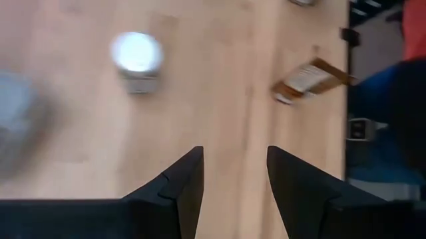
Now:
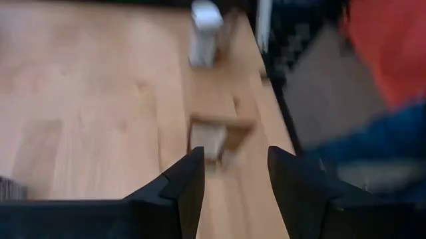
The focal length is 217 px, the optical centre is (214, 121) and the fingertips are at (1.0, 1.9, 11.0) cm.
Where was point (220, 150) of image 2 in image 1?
[307, 89]
